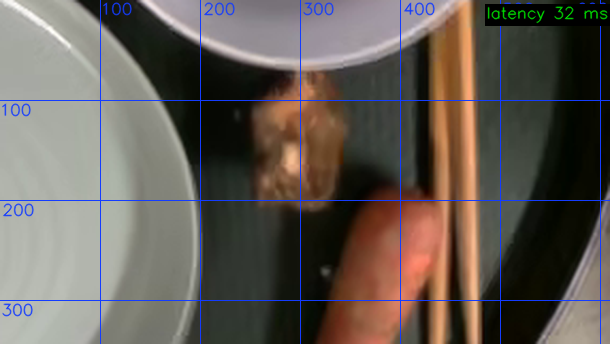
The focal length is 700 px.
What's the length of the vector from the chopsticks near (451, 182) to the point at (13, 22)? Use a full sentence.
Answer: The segment joining the chopsticks near (451, 182) and the point at (13, 22) has a length of 152 millimetres.
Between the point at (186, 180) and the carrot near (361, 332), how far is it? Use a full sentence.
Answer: The point at (186, 180) lies at a distance from the carrot near (361, 332) of about 78 millimetres.
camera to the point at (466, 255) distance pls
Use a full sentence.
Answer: From where the picture was taken, the point at (466, 255) is about 257 millimetres away.
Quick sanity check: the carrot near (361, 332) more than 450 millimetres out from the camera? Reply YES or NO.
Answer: NO
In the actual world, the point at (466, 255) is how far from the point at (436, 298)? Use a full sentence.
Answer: The direct distance between the point at (466, 255) and the point at (436, 298) works out to 20 millimetres.
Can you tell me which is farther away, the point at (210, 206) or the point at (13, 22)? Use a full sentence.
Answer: Comparing how far the point at (210, 206) and the point at (13, 22) are from the camera, the farther is the point at (210, 206).
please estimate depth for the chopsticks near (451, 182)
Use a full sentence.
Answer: The chopsticks near (451, 182) sit 250 millimetres from the camera.
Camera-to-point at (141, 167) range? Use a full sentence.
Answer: The point at (141, 167) sits 222 millimetres from the camera.
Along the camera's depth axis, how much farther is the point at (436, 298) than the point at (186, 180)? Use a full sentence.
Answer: Compared with the point at (186, 180), the point at (436, 298) is farther from the lens by 50 millimetres.
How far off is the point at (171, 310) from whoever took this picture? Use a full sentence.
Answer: Seen from the camera, the point at (171, 310) lies at a depth of 224 millimetres.
